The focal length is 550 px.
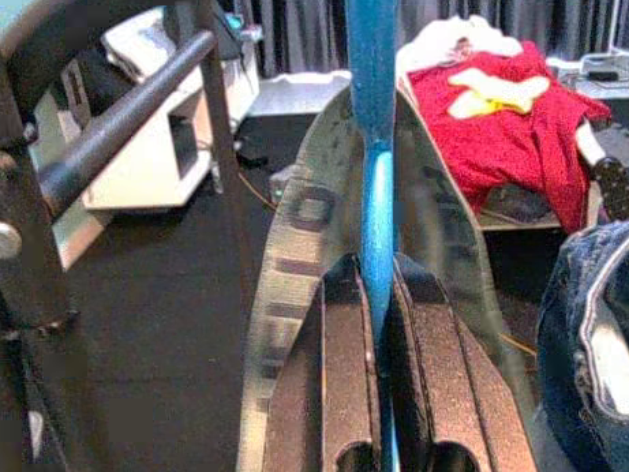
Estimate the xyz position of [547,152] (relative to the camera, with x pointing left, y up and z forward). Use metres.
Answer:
(-0.504, 0.183, 1.142)

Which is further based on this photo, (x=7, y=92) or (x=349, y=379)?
(x=7, y=92)

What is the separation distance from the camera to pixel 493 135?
1.214 m

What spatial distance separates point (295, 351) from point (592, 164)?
1149mm

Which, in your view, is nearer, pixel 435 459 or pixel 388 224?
pixel 435 459

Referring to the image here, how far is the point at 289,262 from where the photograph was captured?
0.135 metres

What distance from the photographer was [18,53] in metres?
0.146

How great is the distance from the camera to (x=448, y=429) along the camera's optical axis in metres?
0.068

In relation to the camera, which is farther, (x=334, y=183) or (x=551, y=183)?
(x=551, y=183)

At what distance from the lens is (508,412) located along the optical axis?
0.070 metres

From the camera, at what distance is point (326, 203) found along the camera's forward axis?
0.132m

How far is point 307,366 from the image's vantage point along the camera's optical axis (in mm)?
76

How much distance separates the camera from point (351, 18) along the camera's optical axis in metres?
0.081

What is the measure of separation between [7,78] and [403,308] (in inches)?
4.93

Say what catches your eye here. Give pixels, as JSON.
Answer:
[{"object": "blue hanger", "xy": [370, 81]}]

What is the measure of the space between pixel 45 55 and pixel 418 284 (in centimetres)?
12.3

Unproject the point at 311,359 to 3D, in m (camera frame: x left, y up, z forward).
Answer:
(0.000, -0.017, 0.077)

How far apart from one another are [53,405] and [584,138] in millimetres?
1160
